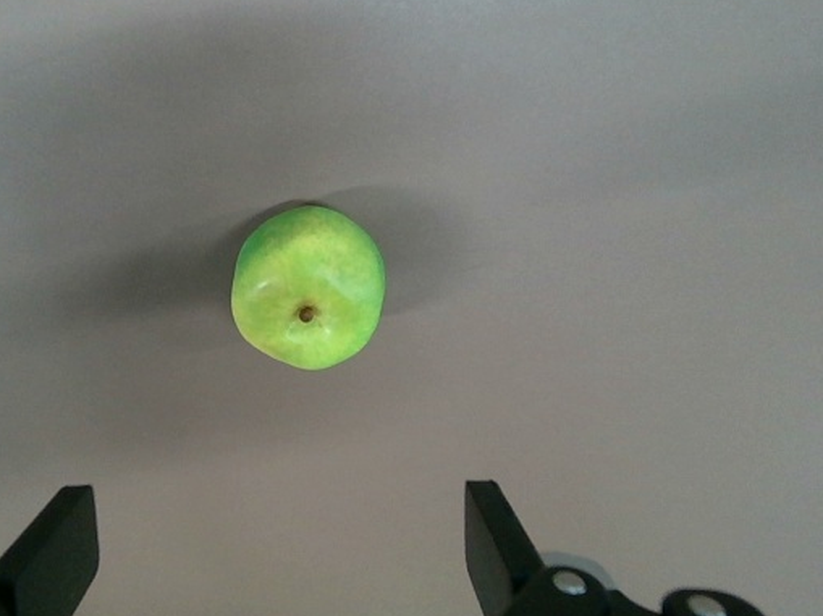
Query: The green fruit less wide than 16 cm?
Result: Yep.
